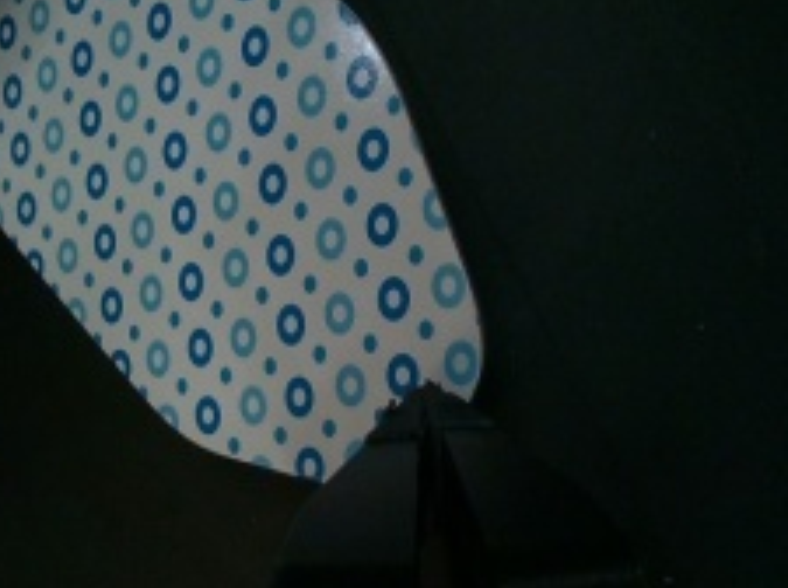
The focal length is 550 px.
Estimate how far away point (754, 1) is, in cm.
13.0
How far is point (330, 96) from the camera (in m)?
0.160
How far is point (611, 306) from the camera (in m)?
0.138
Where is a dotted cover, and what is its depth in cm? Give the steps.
Pixel: (194, 141)
Edges: (68, 307), (377, 50)
Apparent size = √((377 − 68)² + (307 − 50)²) = 402 px
True size ≈ 12.3 cm
Distance from the camera = focal length × true size ÷ apparent size = 550 × 12.3 ÷ 402 = 16.8 cm
